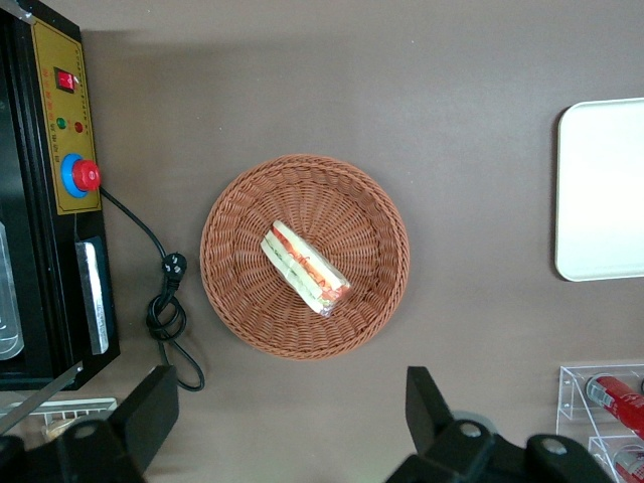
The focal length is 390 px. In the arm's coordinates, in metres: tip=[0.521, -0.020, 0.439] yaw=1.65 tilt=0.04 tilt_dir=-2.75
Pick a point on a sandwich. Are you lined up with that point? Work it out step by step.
Sandwich: pixel (305, 269)
Spot straight below the gripper: (317, 248)
Offset right in the image ≈ -0.015 m
Offset up in the image ≈ -0.021 m
Image right, in the arm's axes = (cos(yaw), sin(yaw)) = (cos(1.65), sin(1.65)) = (-0.079, 0.997)
Image up, in the arm's axes = (-sin(yaw), cos(yaw)) = (-0.997, -0.079)
Move = offset right * image right + offset up * image up = -0.015 * (-0.079, 0.997) + (-0.021) * (-0.997, -0.079) = (0.022, -0.013) m
Target = tip + move = (0.521, -0.020) + (0.022, -0.013) = (0.543, -0.033) m
Length of the move = sqrt(0.022^2 + (-0.013)^2) = 0.026 m
Lined up (within 0.02 m)? 0.026 >= 0.02, so no
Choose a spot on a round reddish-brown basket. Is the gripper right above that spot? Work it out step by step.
Round reddish-brown basket: pixel (236, 293)
Spot straight below the gripper: (317, 248)
Offset right in the image ≈ -0.123 m
Offset up in the image ≈ -0.070 m
Image right, in the arm's axes = (cos(yaw), sin(yaw)) = (cos(1.65), sin(1.65)) = (-0.079, 0.997)
Image up, in the arm's axes = (-sin(yaw), cos(yaw)) = (-0.997, -0.079)
Move = offset right * image right + offset up * image up = -0.123 * (-0.079, 0.997) + (-0.070) * (-0.997, -0.079) = (0.080, -0.117) m
Target = tip + move = (0.521, -0.020) + (0.080, -0.117) = (0.601, -0.137) m
Length of the move = sqrt(0.080^2 + (-0.117)^2) = 0.142 m
Lined up (within 0.02 m)? 0.142 >= 0.02, so no
